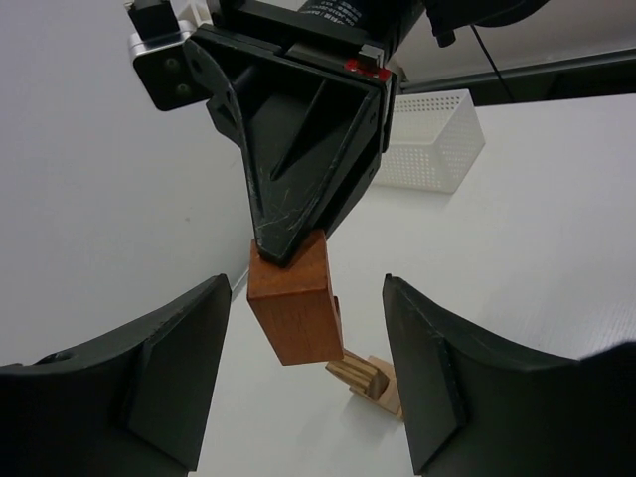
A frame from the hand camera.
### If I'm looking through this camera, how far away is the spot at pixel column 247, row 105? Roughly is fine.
~17 centimeters.

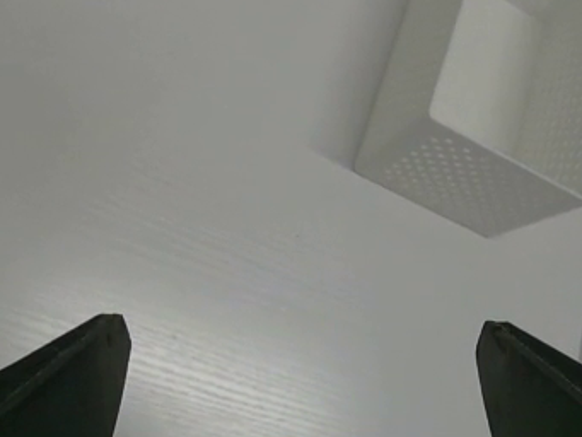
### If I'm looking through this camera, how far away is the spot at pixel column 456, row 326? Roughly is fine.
~46 centimeters.

